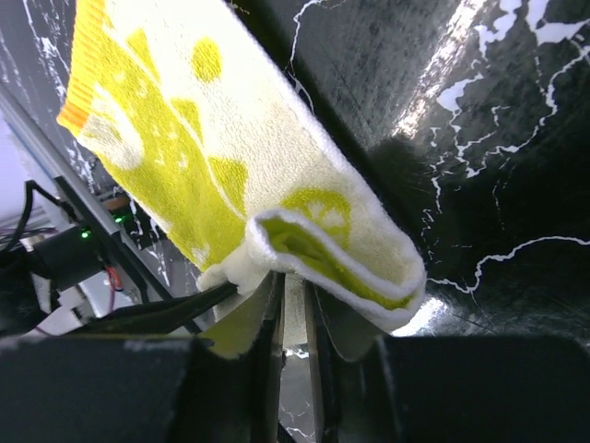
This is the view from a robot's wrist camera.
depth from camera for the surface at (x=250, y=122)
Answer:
From the viewpoint of this photo, the surface at (x=250, y=122) is 12.7 cm away.
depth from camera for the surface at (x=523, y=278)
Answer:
From the viewpoint of this photo, the surface at (x=523, y=278) is 9.4 cm away.
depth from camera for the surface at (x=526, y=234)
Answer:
From the viewpoint of this photo, the surface at (x=526, y=234) is 8.9 cm away.
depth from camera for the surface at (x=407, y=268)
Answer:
From the viewpoint of this photo, the surface at (x=407, y=268) is 11.5 cm away.
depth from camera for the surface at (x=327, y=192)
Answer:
From the viewpoint of this photo, the surface at (x=327, y=192) is 12.1 cm away.
